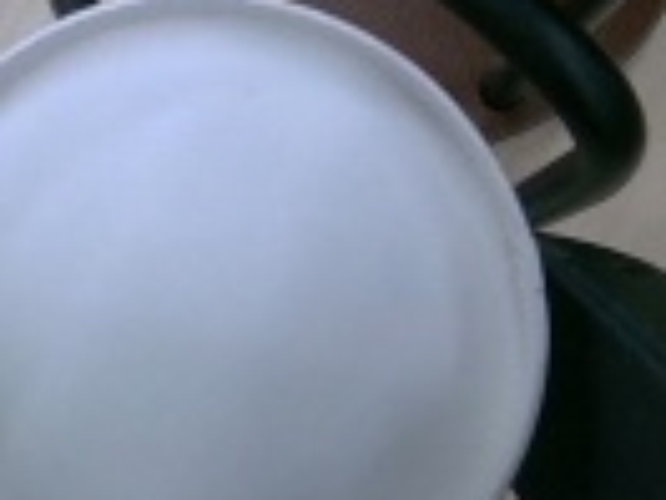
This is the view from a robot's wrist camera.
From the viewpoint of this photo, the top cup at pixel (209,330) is 3 in away.
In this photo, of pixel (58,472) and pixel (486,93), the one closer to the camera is pixel (58,472).
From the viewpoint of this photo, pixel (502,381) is 3 in away.
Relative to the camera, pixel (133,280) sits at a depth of 3 in.
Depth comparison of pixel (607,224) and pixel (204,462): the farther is pixel (607,224).
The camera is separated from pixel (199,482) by 3 in.
